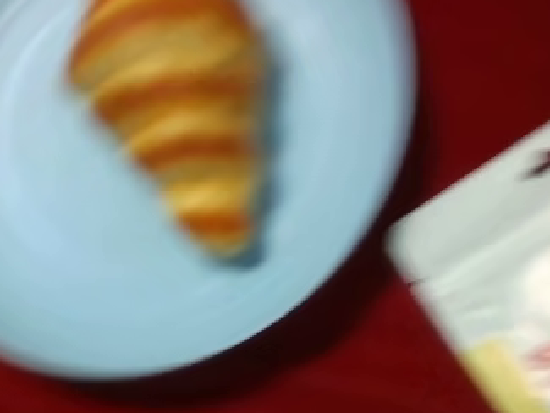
Quick one: depth of the spot at pixel (236, 7)?
Answer:
Around 41.8 cm.
How far from the camera would you say the spot at pixel (476, 181) is?
Answer:
42.5 cm or so.
Quick check: how far is the spot at pixel (496, 303) from the spot at pixel (476, 181)?
Answer:
Looks like 5.0 cm.
how far away is the spot at pixel (112, 185) from the camera in this shot
Answer:
44.4 cm.
Quick check: how far is the spot at pixel (339, 290) from the spot at pixel (112, 185)?
Answer:
approx 10.9 cm
What's the 3D distance the spot at pixel (90, 170) to the spot at pixel (236, 7)?
Answer:
Just about 9.6 cm.
Depth reading at the spot at pixel (90, 170)?
Answer:
It's roughly 44.7 cm from the lens.
